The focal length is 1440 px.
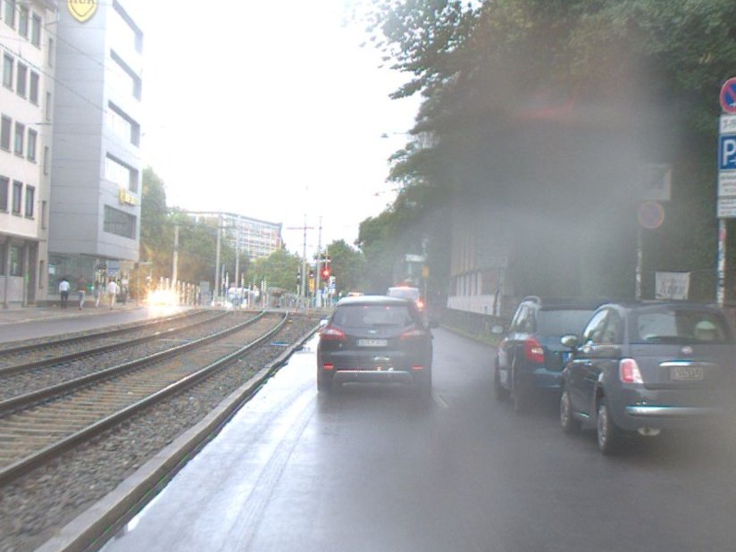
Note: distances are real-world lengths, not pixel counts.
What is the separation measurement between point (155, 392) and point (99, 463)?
29.7ft

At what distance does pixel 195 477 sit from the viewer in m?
12.1

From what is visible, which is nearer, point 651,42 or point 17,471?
point 17,471

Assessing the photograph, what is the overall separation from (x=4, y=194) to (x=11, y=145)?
2.68 metres

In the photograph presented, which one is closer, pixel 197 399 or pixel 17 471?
pixel 17 471

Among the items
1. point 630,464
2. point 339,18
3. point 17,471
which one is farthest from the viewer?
point 339,18

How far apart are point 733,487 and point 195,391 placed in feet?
37.3

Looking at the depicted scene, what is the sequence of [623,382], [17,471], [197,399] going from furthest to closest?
[197,399] → [623,382] → [17,471]

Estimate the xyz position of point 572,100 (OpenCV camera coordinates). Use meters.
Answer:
(4.20, -3.45, 29.75)

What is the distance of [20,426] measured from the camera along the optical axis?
16160 millimetres

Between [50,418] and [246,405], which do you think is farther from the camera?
[246,405]

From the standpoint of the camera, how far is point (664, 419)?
14.0 metres

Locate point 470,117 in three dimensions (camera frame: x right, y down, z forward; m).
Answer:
(2.46, -3.61, 34.55)

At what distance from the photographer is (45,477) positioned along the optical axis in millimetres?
11718

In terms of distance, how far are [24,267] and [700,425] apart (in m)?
68.7

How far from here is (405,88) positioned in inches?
1392

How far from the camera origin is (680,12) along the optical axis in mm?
22602

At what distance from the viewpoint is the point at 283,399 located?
2021 centimetres

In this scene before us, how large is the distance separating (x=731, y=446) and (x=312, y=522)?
21.6 feet

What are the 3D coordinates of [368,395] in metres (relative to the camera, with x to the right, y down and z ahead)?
(0.00, 1.69, 21.39)

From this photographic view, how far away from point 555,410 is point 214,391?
209 inches

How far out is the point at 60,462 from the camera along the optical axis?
12.6 metres

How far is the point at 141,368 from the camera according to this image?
26711 mm
